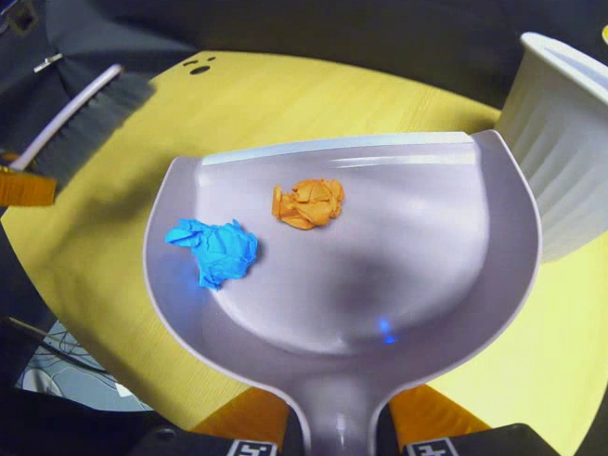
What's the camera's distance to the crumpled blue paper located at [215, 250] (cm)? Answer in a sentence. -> The z-distance from the camera to the crumpled blue paper located at [215, 250] is 16.1 centimetres.
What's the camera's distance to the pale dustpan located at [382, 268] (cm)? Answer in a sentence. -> The z-distance from the camera to the pale dustpan located at [382, 268] is 15.7 centimetres.
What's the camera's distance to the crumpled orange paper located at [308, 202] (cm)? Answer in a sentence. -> The z-distance from the camera to the crumpled orange paper located at [308, 202] is 16.8 centimetres.
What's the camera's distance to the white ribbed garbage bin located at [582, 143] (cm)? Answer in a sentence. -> The z-distance from the camera to the white ribbed garbage bin located at [582, 143] is 12.7 centimetres.
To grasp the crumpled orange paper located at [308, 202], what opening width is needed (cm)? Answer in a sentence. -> To grasp the crumpled orange paper located at [308, 202], the gripper must open about 4.2 centimetres.
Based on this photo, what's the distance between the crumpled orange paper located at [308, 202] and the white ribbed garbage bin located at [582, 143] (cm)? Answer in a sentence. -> A straight line from the crumpled orange paper located at [308, 202] to the white ribbed garbage bin located at [582, 143] would be 17.7 centimetres long.
